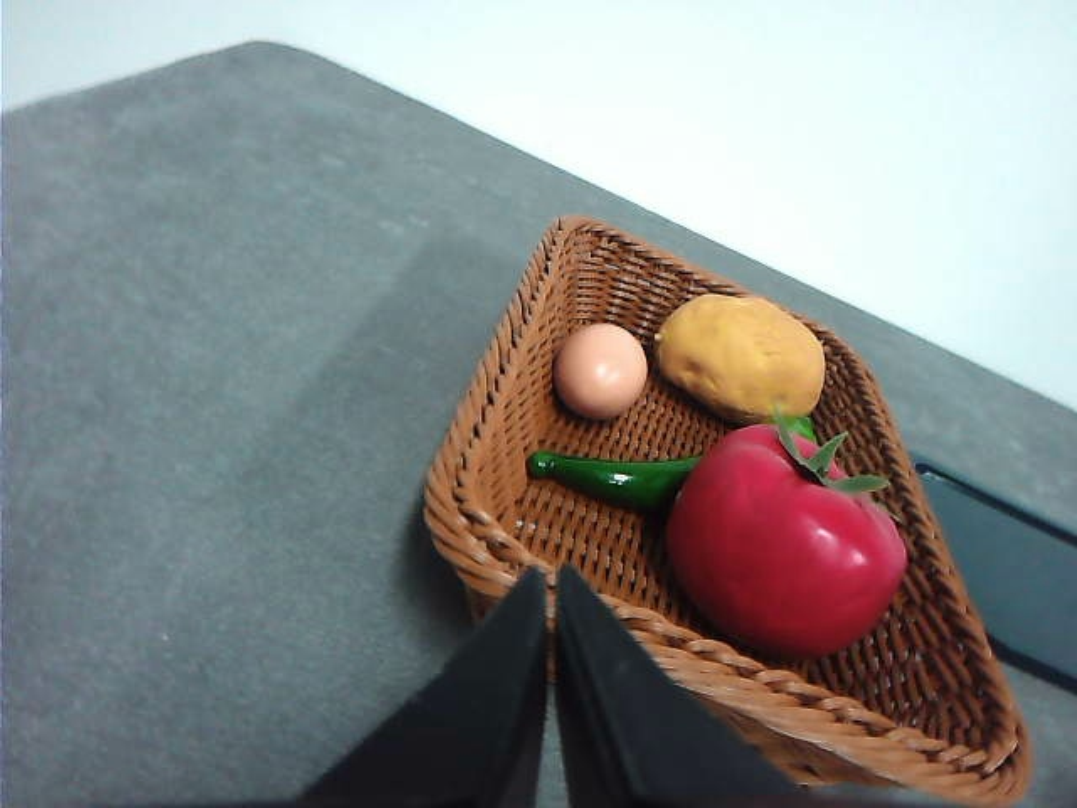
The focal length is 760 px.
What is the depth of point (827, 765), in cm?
23.4
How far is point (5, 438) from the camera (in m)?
0.240
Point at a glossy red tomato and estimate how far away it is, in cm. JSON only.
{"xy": [783, 546], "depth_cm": 24.9}
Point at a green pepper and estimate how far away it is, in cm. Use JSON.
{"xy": [613, 478], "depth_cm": 31.0}
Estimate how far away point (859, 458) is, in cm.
37.0
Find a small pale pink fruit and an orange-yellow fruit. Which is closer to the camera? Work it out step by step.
Small pale pink fruit: at (601, 369), depth: about 34.1 cm
Orange-yellow fruit: at (741, 354), depth: about 38.3 cm
Comparison: 34.1 < 38.3
Closer: small pale pink fruit
